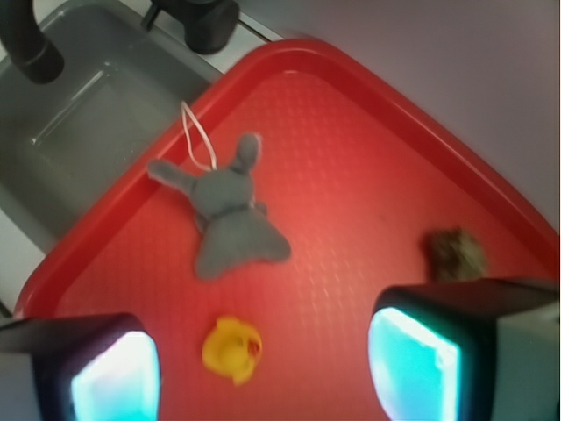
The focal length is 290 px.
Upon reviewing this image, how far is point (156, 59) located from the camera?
22.3cm

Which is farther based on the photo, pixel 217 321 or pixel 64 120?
pixel 64 120

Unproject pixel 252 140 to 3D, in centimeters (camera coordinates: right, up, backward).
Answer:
(-0.7, 3.5, -13.8)

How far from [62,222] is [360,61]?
24.1 cm

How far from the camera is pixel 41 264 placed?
0.16 meters

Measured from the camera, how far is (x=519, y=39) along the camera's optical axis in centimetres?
13.2

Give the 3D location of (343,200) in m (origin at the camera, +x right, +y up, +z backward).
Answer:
(0.051, 0.010, -0.193)

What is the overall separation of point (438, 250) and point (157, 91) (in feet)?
0.81

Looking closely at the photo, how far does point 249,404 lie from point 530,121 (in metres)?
0.24

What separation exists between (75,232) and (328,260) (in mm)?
155

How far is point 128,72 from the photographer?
0.25 meters

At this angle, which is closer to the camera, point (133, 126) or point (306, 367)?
point (306, 367)

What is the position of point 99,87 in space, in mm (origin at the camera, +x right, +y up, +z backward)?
(-150, 115, -250)

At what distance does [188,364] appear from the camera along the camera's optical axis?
0.17m

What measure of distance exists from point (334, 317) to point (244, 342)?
0.198ft

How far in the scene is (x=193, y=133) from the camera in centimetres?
18.7

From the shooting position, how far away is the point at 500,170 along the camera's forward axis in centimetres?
19.1

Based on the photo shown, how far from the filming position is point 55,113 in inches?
9.65

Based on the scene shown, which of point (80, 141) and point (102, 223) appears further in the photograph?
point (80, 141)

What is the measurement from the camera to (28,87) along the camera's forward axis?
0.23 meters

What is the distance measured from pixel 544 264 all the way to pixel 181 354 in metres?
0.26
